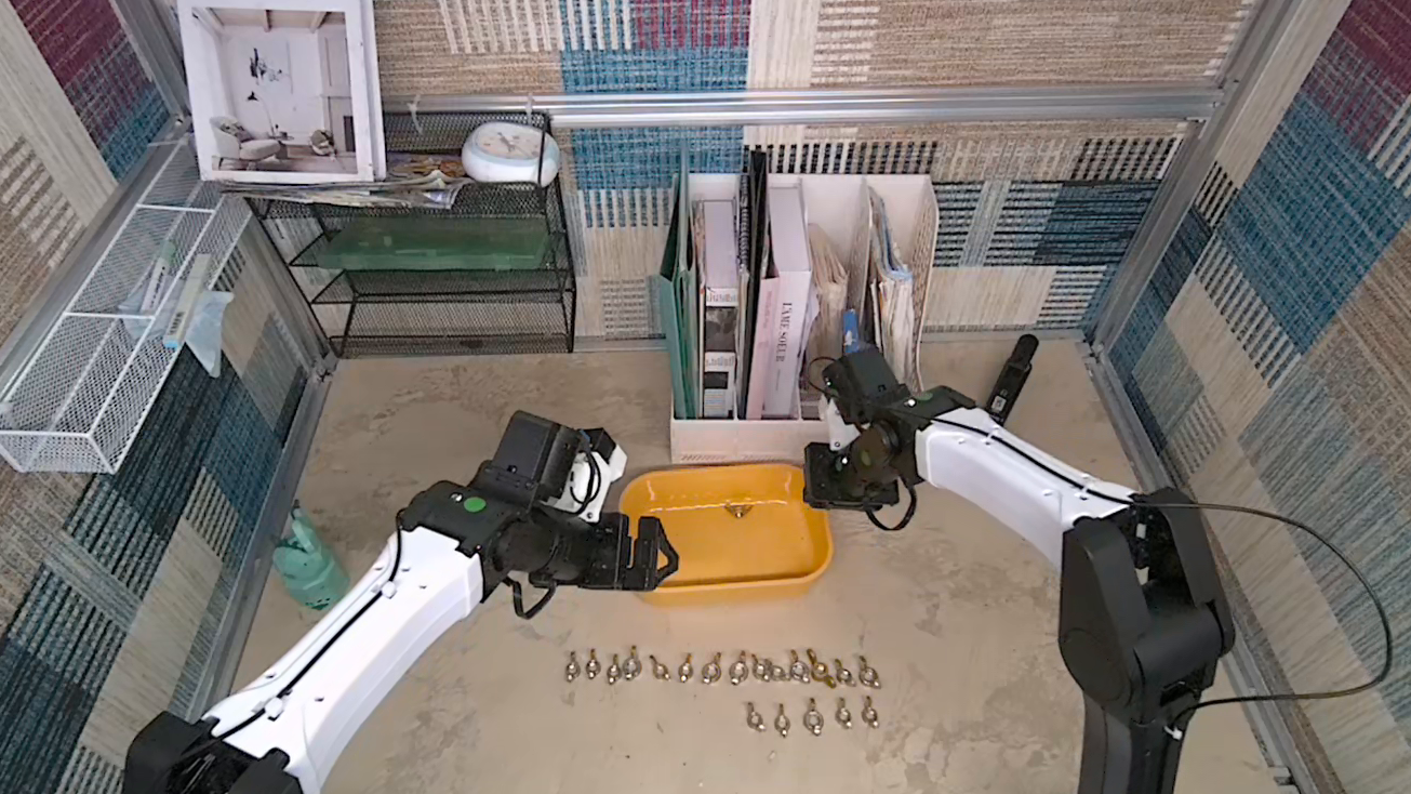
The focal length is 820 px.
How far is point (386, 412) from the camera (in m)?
1.151
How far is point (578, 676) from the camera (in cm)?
90.9
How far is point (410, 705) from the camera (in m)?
0.894
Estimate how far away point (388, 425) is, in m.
1.145
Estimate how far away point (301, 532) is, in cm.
79.7
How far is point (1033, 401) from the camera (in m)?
1.157
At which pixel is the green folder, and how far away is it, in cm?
(679, 280), 86.4 cm
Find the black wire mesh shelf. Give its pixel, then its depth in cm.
(489, 268), 94.7 cm
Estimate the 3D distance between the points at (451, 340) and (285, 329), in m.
0.231
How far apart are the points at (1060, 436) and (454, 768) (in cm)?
87.8
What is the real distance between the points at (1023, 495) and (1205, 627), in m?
0.138
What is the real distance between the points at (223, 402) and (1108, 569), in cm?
98.8
